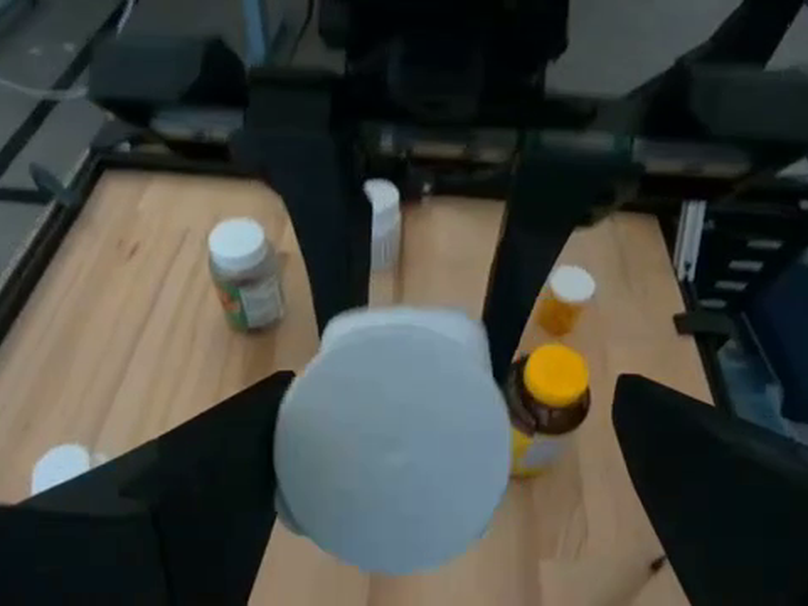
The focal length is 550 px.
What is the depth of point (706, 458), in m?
0.079
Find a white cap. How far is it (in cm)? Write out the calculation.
Position in the image: (238, 238)
Edges: (209, 245), (265, 245)
Size in the image = 265 - 209 = 56 px
True size ≈ 5.0 cm
Depth = focal length × true size / size in the image = 550 × 5.0 / 56 = 49.1 cm
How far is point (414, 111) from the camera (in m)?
0.148
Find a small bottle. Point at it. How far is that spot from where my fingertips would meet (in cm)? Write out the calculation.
Where the fingertips would meet: pixel (466, 403), depth ≈ 11.0 cm
Small bottle: pixel (246, 275), depth ≈ 49.9 cm
Ahead = object depth - fingertip depth = 49.9 - 11.0 = 38.9 cm
Right of the fingertips ≈ -16.5 cm
Down from the fingertips ≈ -4.9 cm
Total distance = √(ahead² + right² + down²) = √(38.9² + (-16.5)² + (-4.9)²) = 42.5 cm
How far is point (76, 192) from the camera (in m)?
0.654
